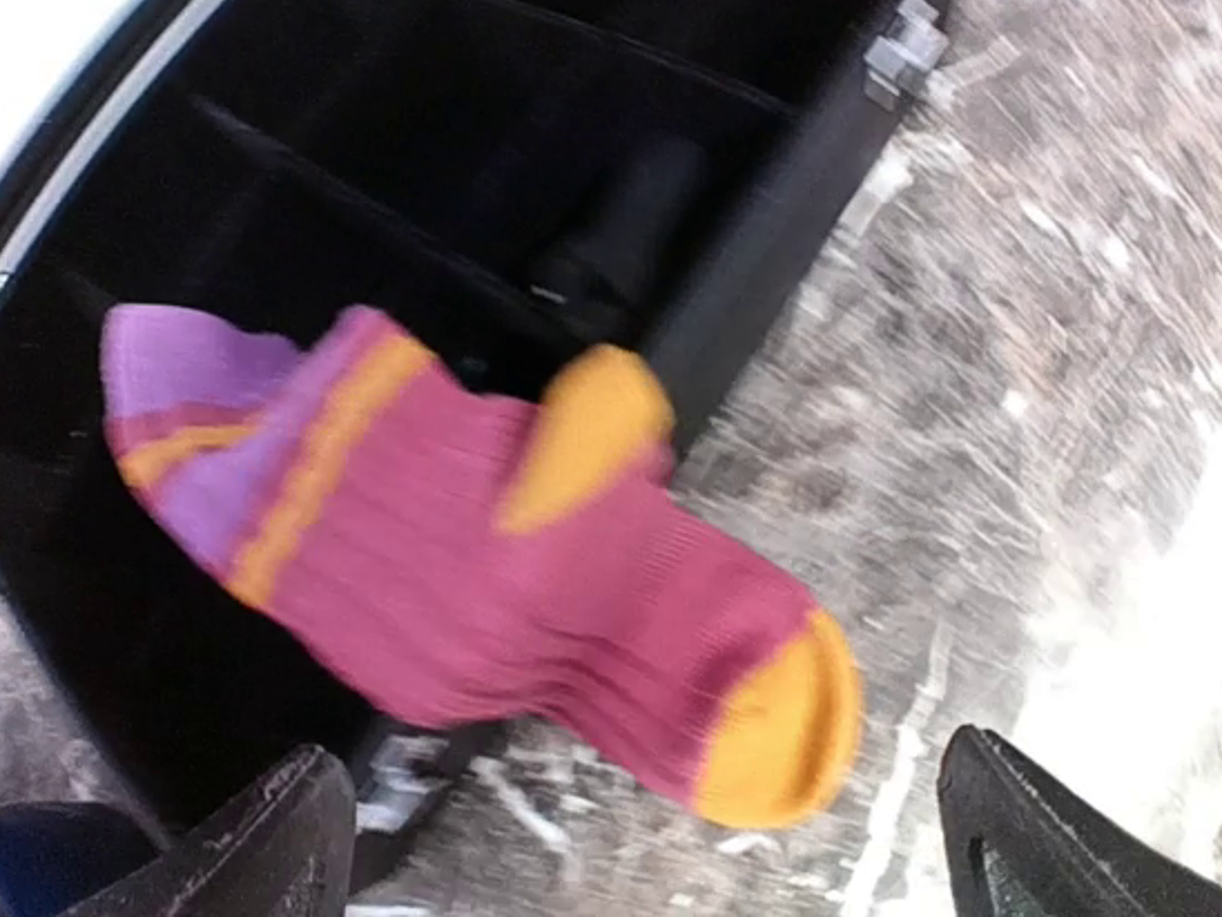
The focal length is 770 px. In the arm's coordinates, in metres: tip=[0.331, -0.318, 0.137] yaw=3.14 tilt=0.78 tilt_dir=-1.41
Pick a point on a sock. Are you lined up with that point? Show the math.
Sock: pixel (482, 558)
Spot straight below the gripper: (714, 718)
Offset right in the image ≈ -0.045 m
Offset up in the image ≈ 0.040 m
Image right, in the arm's axes = (cos(yaw), sin(yaw)) = (cos(3.14), sin(3.14)) = (-1.000, 0.002)
Image up, in the arm's axes = (-sin(yaw), cos(yaw)) = (-0.002, -1.000)
Move = offset right × image right + offset up × image up = -0.045 × (-1.000, 0.002) + 0.040 × (-0.002, -1.000) = (0.045, -0.040) m
New position = tip + move = (0.331, -0.318) + (0.045, -0.040) = (0.376, -0.358) m
Distance to move = √(0.045² + (-0.040)²) = 0.060 m
Lined up (within 0.02 m)? 0.060 ≥ 0.02, so no
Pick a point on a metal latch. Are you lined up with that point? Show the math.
Metal latch: pixel (904, 56)
Spot straight below the gripper: (714, 718)
Offset right in the image ≈ 0.064 m
Offset up in the image ≈ 0.160 m
Image right, in the arm's axes = (cos(yaw), sin(yaw)) = (cos(3.14), sin(3.14)) = (-1.000, 0.002)
Image up, in the arm's axes = (-sin(yaw), cos(yaw)) = (-0.002, -1.000)
Move = offset right × image right + offset up × image up = 0.064 × (-1.000, 0.002) + 0.160 × (-0.002, -1.000) = (-0.064, -0.160) m
New position = tip + move = (0.331, -0.318) + (-0.064, -0.160) = (0.267, -0.478) m
Distance to move = √((-0.064)² + (-0.160)²) = 0.172 m
Lined up (within 0.02 m)? 0.172 ≥ 0.02, so no
